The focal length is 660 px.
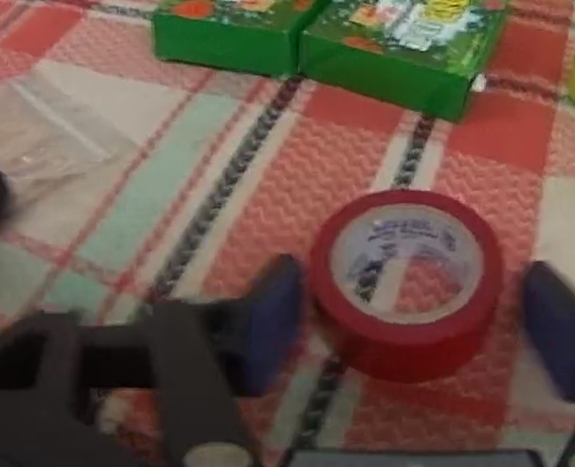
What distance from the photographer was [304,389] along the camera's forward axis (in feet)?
0.500

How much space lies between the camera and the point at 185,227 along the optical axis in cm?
18.9

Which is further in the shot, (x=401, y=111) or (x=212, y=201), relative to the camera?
(x=401, y=111)

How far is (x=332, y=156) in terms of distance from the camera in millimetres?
203

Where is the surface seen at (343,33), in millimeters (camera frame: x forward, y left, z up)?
(214, -18, 67)

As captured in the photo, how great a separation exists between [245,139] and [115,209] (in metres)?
0.049

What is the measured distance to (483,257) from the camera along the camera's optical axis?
0.141m

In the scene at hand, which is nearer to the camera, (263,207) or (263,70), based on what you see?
(263,207)

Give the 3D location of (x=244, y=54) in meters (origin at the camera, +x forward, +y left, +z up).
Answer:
(0.229, 0.016, 0.063)

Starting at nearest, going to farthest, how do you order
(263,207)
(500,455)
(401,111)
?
(500,455) < (263,207) < (401,111)

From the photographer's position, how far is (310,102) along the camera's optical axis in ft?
0.726

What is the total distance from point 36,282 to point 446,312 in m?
0.113

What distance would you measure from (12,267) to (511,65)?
0.185 meters

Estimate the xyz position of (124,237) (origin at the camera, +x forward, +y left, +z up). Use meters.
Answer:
(0.188, 0.048, -0.002)

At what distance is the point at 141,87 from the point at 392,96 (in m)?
0.093

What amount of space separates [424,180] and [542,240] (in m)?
0.040

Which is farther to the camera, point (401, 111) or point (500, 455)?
point (401, 111)

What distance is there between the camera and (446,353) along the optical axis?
0.143 metres

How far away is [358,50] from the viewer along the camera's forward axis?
210 millimetres

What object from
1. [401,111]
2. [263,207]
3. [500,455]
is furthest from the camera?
[401,111]

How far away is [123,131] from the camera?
0.723ft

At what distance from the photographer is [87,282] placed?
178mm

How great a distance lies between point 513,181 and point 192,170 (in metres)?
0.099
